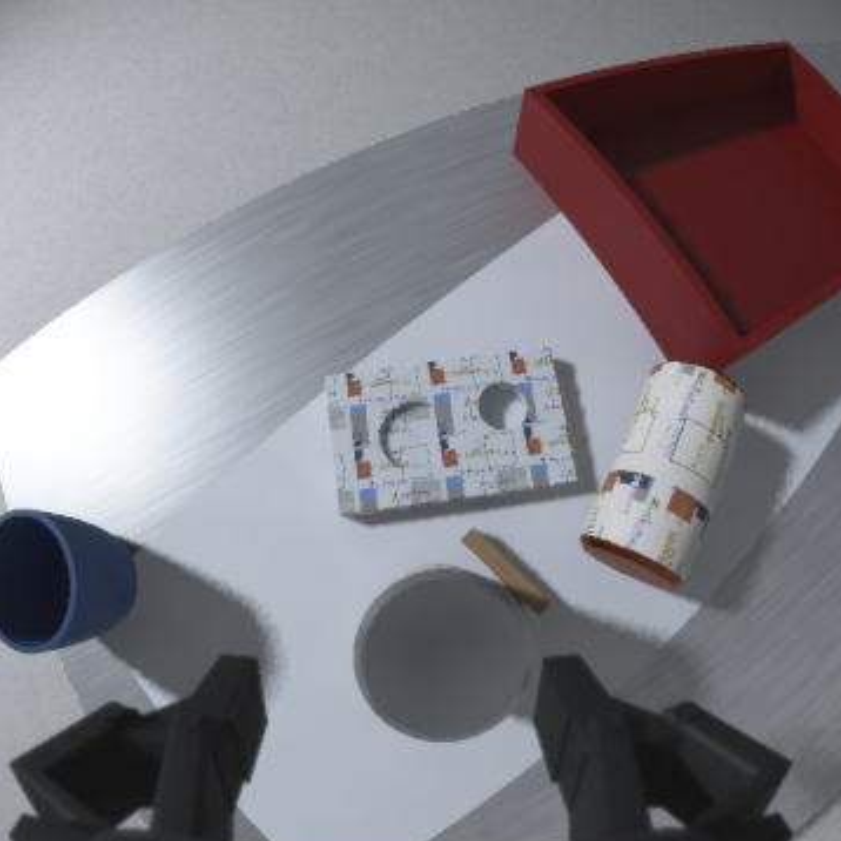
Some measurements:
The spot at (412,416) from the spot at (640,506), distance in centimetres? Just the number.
14.3
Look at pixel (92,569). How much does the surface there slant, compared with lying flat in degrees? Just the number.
89
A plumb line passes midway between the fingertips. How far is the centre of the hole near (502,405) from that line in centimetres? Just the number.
12.9
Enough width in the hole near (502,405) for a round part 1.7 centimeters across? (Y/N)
Y.
